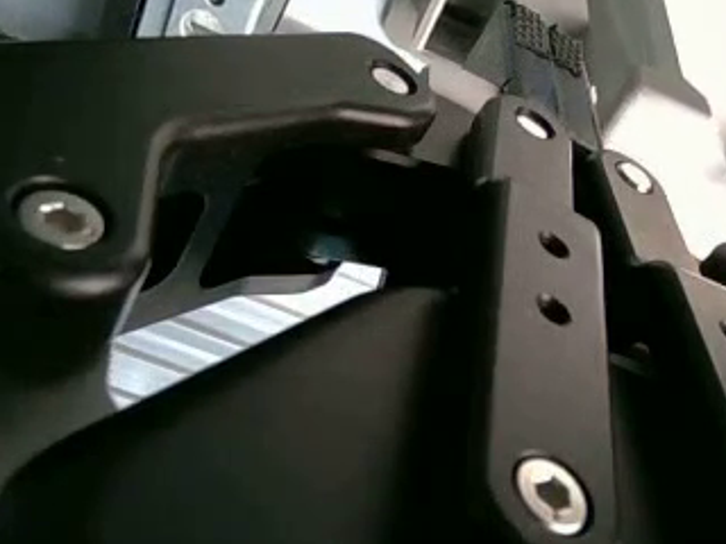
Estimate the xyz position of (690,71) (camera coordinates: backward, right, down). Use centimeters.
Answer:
(-36.8, 13.8, -8.5)

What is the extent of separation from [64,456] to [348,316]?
3.2cm

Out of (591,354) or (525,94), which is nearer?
(591,354)

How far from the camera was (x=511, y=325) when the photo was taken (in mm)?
85

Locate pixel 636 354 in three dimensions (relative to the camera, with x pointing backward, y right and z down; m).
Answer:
(-0.108, 0.034, 0.010)

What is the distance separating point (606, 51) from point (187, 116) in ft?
0.68

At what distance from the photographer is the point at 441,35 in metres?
0.35

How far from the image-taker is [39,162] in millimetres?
82

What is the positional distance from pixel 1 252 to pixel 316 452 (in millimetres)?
29

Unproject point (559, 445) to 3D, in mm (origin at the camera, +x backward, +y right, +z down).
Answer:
(-74, 16, 15)

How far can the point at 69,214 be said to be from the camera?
79mm

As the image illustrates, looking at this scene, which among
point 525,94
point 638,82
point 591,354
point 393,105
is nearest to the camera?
point 591,354

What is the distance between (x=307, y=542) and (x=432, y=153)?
68mm

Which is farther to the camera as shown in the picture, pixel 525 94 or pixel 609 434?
pixel 525 94

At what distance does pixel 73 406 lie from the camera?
0.08 m

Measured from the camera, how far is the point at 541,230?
10.1 cm

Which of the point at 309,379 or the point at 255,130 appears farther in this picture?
the point at 255,130

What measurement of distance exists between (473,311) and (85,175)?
38 millimetres

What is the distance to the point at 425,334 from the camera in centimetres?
9.1

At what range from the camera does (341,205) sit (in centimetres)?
11.8

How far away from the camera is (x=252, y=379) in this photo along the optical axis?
0.08 meters

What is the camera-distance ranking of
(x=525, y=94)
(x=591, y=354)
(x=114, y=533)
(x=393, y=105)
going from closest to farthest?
(x=114, y=533), (x=591, y=354), (x=393, y=105), (x=525, y=94)

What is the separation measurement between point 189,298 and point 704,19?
0.31 metres
